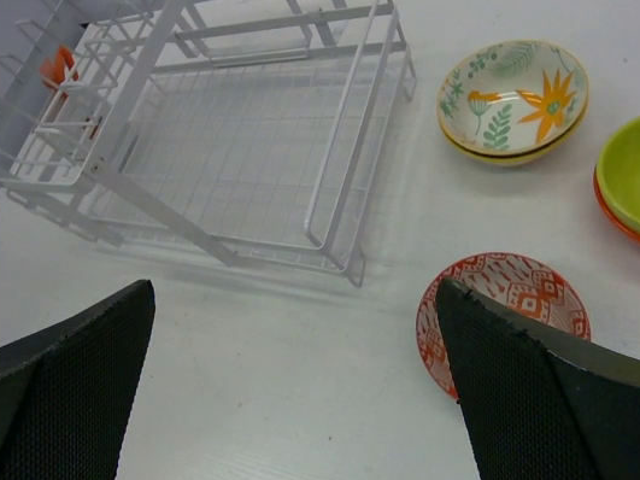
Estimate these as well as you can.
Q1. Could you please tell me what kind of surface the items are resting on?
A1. A plain white tabletop

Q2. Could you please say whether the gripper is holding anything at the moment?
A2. The gripper is open and does not appear to be holding anything.

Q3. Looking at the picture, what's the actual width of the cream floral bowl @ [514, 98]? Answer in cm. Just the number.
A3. 12.1

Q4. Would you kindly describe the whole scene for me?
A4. A white wire rack stands on a pale surface at the upper left, with something orange visible at its far left side. Several colourful bowls are on the right, including a cream one with a floral design, a red patterned one and a green one at the edge. Two dark gripper fingers reach in from the bottom corners.

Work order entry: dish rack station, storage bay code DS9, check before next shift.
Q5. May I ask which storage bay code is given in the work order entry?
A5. DS9

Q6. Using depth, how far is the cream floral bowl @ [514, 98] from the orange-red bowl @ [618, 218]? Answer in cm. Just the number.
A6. 16.5

